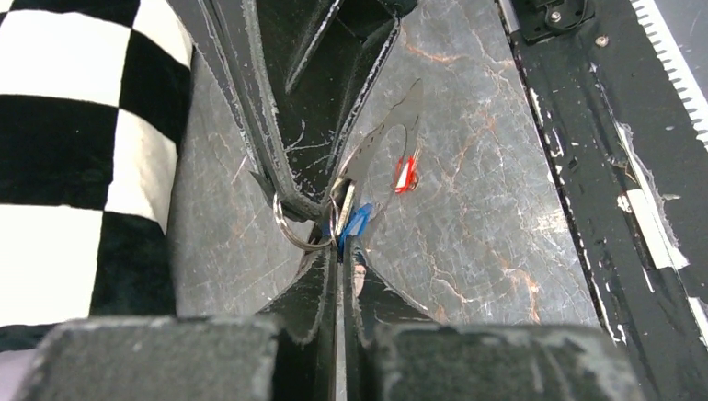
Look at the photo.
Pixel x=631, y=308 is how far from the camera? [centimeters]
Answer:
33.4 cm
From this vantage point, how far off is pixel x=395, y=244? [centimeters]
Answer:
44.5 cm
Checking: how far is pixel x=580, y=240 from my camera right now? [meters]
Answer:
0.364 m
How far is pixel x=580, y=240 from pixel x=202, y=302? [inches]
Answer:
18.5 in
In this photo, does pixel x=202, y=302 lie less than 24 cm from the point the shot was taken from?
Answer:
No
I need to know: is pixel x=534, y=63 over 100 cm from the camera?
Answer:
No
